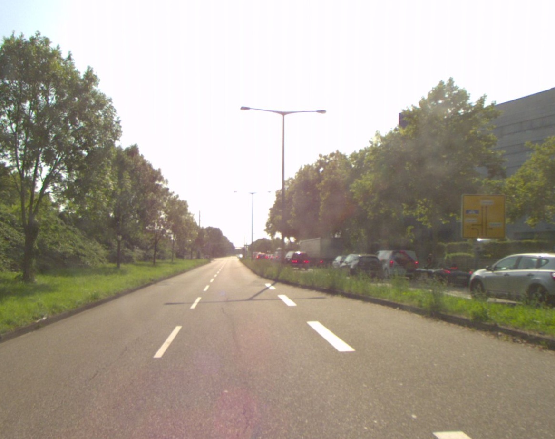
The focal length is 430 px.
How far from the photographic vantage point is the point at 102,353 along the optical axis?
7.11m

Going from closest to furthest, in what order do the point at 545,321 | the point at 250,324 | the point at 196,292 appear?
1. the point at 545,321
2. the point at 250,324
3. the point at 196,292

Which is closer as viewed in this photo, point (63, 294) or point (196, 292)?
point (63, 294)

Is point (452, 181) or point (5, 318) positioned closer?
point (5, 318)

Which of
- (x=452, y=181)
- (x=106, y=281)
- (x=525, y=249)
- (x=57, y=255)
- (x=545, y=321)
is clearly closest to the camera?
(x=545, y=321)

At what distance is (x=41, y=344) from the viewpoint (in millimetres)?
7790

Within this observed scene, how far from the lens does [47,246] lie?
29.1 metres

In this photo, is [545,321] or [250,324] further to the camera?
[250,324]

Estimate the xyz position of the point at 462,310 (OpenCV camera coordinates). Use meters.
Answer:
(3.94, 2.01, 9.77)

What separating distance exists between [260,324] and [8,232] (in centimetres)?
2259

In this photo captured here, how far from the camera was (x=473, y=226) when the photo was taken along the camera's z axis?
27400 millimetres

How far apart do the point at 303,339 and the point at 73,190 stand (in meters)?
12.1

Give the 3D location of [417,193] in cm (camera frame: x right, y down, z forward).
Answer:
(1094, -195, 3672)

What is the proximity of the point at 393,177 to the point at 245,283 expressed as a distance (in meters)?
15.1

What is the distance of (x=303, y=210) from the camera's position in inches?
2481

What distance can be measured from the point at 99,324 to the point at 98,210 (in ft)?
36.9

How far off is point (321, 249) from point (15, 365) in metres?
44.8

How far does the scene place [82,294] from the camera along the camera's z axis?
45.4 ft

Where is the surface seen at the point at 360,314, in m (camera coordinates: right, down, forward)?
(2.09, 2.51, 11.53)

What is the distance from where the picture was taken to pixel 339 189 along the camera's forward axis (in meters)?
47.0

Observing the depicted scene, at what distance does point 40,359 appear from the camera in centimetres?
657

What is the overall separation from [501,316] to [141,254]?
46310mm

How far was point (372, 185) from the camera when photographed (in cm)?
3652
